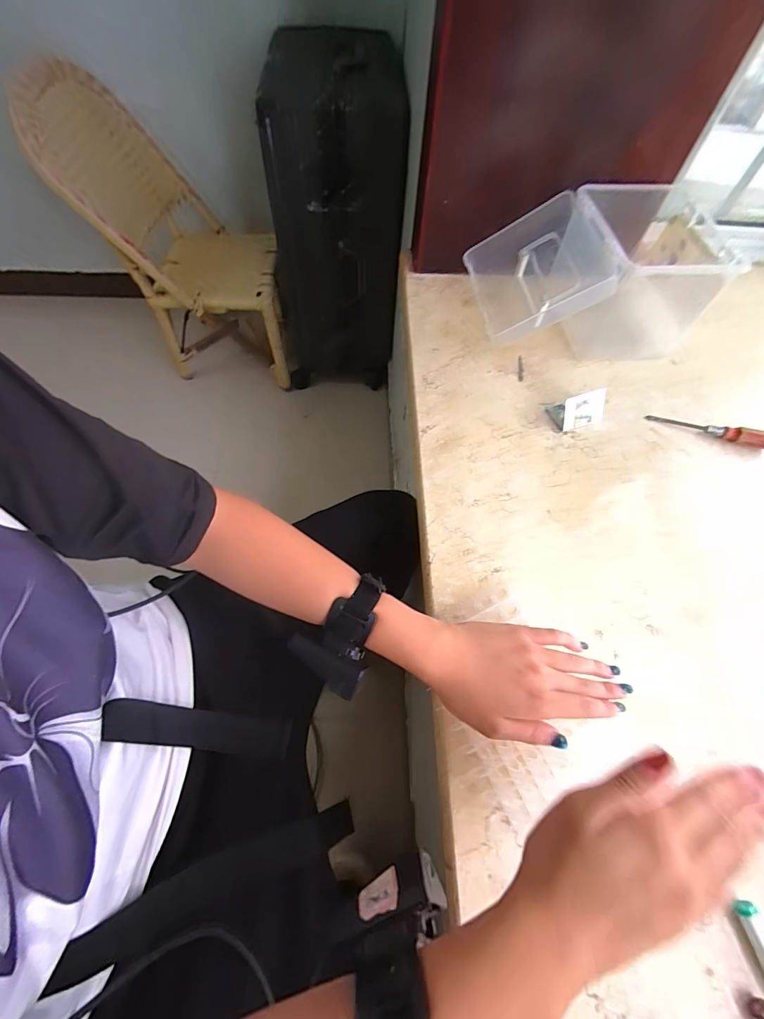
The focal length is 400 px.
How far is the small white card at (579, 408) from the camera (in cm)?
52.9
